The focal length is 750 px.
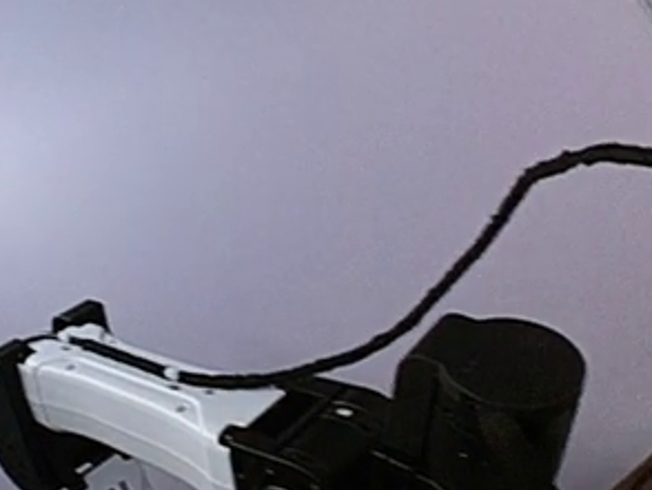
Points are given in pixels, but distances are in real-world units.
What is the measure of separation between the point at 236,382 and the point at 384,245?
409 mm

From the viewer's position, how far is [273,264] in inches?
29.59

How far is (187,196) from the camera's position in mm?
743

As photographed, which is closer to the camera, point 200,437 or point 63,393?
point 200,437

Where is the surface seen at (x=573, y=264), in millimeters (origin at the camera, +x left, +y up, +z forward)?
(-271, -25, 798)

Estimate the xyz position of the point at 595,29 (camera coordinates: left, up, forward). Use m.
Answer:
(-0.323, 0.243, 0.826)

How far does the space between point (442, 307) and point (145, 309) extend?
11.83 inches

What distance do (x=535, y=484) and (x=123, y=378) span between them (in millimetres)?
230

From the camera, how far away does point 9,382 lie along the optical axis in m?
0.435

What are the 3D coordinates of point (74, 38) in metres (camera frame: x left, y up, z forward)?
(0.263, 0.216, 0.738)

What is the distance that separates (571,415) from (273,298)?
1.643 ft

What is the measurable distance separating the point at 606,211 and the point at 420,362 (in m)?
0.602

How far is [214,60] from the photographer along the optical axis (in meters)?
0.758

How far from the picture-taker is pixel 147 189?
2.419ft

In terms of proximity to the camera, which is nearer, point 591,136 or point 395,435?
point 395,435

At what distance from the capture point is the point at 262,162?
75.7cm

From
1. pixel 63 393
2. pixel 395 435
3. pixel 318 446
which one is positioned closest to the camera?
pixel 395 435

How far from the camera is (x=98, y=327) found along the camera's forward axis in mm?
479

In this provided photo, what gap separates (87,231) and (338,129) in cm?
27.6

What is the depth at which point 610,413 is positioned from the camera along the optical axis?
2.592 ft

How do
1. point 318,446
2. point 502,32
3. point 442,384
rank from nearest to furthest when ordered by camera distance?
1. point 442,384
2. point 318,446
3. point 502,32

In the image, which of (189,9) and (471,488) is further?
(189,9)

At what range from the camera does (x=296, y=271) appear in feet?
2.475
